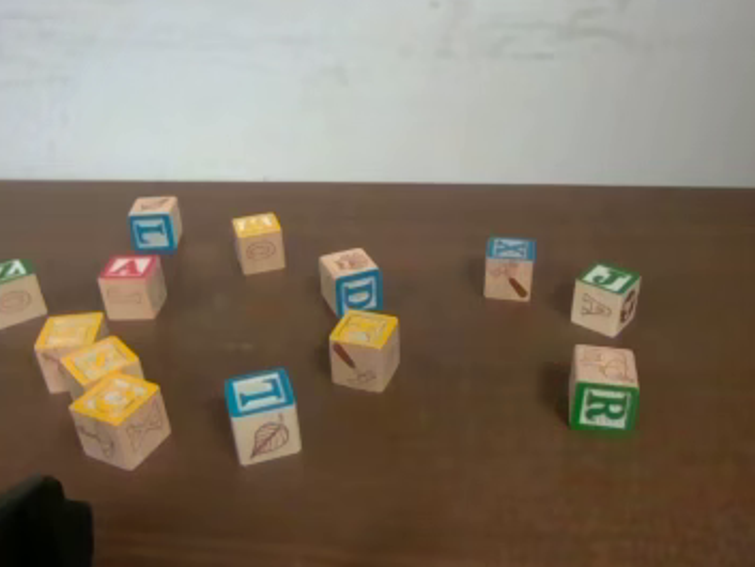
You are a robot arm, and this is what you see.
If you stuck a marker halfway between the green block @ <604, 407> and the cube @ <362, 341>, which side of the marker would the cube @ <362, 341> be on, right or left?
Answer: left
If a crop box centered on the cube @ <362, 341> were slid until it was centered on the green block @ <604, 407>, would it slide right or left?
Answer: right
